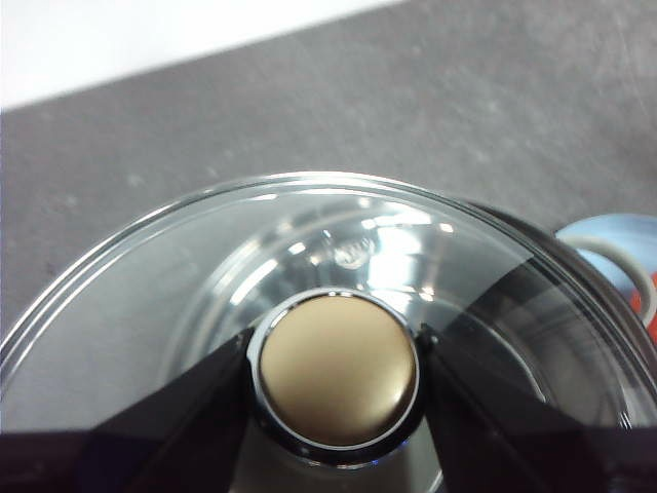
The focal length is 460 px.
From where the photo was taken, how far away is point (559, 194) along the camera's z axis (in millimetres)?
472

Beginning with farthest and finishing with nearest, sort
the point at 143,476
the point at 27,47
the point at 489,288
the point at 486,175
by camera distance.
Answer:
1. the point at 27,47
2. the point at 486,175
3. the point at 489,288
4. the point at 143,476

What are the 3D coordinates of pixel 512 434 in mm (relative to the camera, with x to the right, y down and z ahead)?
(28, 30, 75)

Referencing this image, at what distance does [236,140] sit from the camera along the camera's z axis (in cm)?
53.3

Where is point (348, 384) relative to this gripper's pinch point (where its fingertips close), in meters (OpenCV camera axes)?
(0.003, 0.003, -0.033)

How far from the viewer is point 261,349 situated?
4.23 inches

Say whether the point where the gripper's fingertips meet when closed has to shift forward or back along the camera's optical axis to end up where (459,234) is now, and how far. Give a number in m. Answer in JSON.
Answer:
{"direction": "forward", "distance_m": 0.052}

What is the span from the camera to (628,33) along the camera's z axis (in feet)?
2.120

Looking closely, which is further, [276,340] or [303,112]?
[303,112]

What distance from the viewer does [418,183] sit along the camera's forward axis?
48.6 centimetres

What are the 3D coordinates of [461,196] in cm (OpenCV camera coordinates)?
(12.7, -5.1, 47.4)

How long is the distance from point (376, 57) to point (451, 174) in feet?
0.761

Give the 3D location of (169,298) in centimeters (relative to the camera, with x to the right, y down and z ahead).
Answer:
(-6.6, 2.1, 18.7)

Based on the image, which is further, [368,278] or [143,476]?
[368,278]

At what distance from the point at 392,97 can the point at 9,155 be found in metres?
0.450

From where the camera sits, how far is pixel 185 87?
598mm

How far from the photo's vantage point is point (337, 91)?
58.2 centimetres

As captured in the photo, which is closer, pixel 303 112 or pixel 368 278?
pixel 368 278

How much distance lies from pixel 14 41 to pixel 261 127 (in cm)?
28.9

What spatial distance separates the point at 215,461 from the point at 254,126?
1.619ft

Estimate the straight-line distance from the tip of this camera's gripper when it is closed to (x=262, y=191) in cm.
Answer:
8.0

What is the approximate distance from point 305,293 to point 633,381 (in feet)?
0.414

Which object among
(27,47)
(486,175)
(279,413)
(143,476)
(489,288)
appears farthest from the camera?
(27,47)

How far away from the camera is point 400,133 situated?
0.533m

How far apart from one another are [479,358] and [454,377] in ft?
0.286

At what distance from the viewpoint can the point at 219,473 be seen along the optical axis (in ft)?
0.315

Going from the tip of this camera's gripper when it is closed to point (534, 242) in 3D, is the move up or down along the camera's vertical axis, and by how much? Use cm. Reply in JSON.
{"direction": "up", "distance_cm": 2.9}
